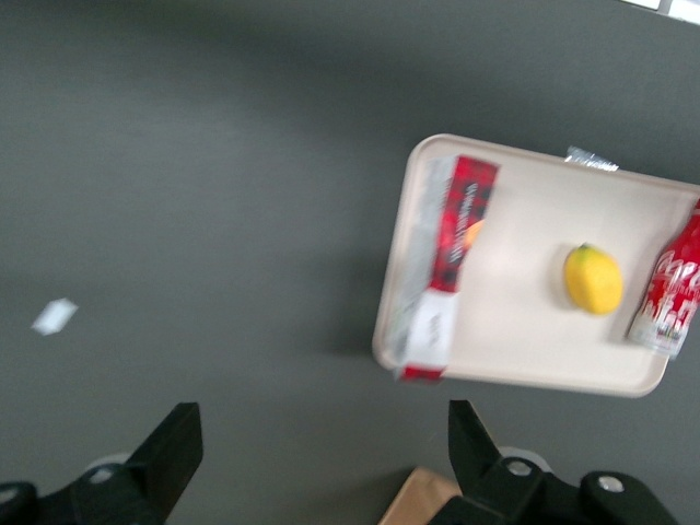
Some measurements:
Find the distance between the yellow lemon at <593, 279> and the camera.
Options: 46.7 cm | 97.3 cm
46.7 cm
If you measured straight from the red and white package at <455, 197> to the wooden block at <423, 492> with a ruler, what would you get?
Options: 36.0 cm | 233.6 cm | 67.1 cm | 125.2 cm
36.0 cm
